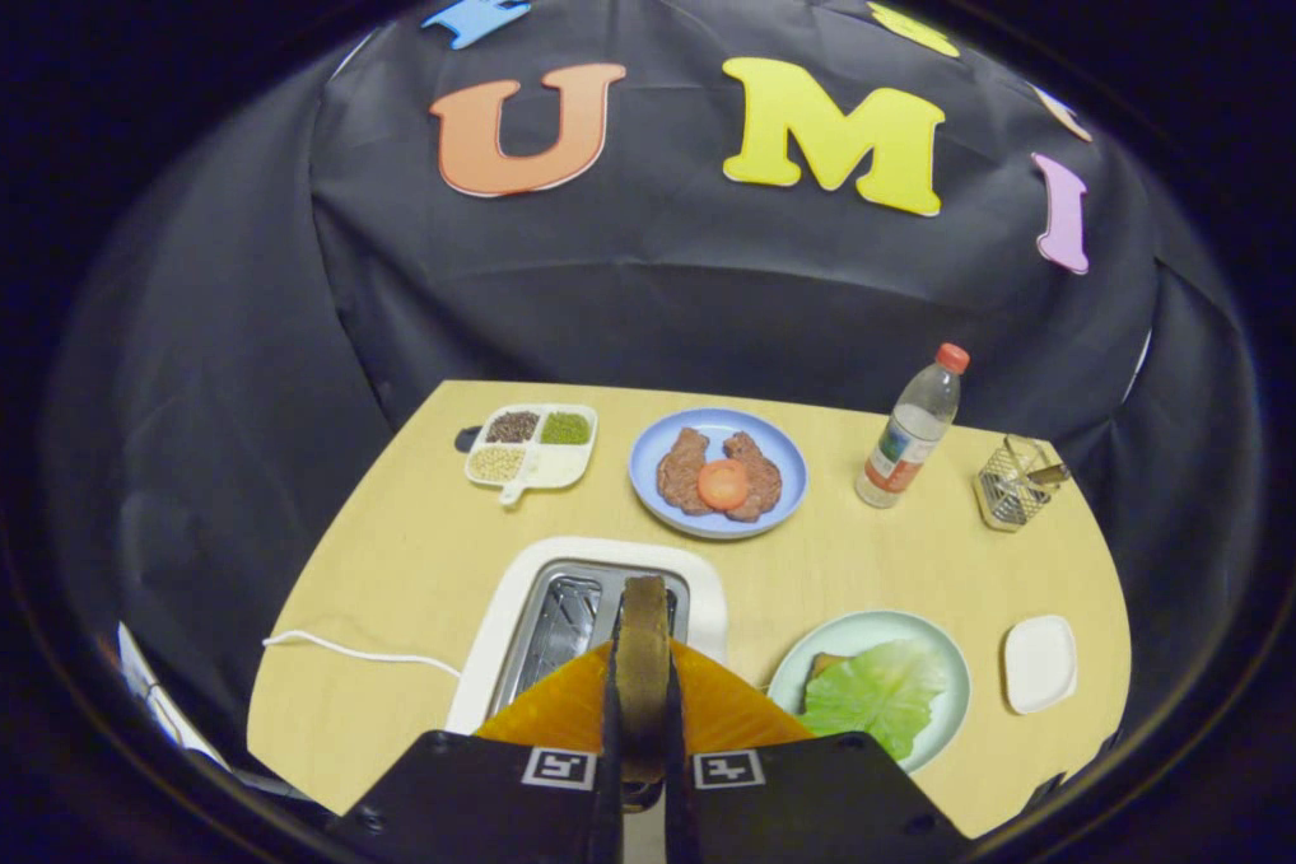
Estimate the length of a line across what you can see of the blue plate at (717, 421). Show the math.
Actual span ≈ 21.1 cm
Edges: (630, 473), (807, 473)
Span in pixels = 807 - 630 = 177 px
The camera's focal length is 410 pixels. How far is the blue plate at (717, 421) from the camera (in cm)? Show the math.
Depth = focal length · actual span / span in pixels = 410 · 21.1 / 177 = 48.9 cm
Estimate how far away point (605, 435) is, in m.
0.538
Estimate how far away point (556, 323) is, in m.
0.642
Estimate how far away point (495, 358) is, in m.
0.685
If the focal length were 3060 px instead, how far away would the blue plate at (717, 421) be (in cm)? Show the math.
Depth = focal length · actual span / span in pixels = 3060 · 21.1 / 177 = 364.8 cm
